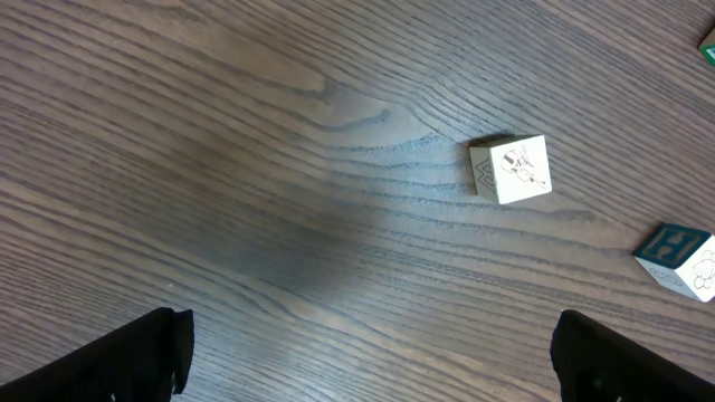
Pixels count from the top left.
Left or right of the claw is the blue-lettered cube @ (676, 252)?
right
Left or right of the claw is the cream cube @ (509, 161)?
right
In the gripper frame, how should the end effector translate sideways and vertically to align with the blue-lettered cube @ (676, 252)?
right 19.1 centimetres, down 5.0 centimetres
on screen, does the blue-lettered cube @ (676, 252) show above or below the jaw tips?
above
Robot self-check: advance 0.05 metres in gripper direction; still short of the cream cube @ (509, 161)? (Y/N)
Y
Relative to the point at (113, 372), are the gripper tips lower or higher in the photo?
higher
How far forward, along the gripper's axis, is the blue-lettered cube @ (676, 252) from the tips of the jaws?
11.0 centimetres
